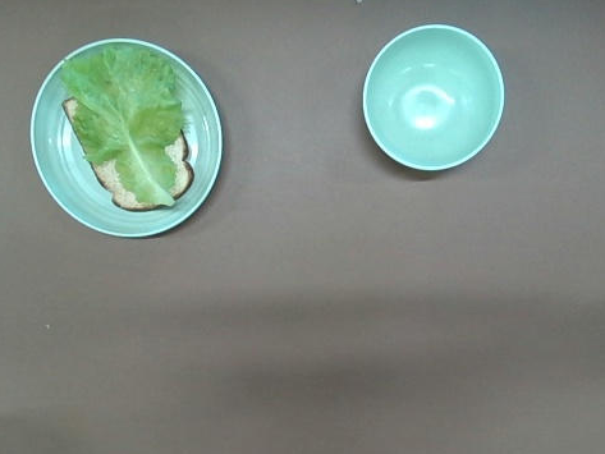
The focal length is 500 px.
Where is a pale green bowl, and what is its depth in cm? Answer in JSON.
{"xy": [434, 85], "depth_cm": 50.8}
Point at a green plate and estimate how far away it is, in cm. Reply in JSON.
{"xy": [70, 180], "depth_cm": 52.7}
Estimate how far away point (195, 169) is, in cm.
53.4
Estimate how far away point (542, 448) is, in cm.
58.4
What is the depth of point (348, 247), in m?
0.550
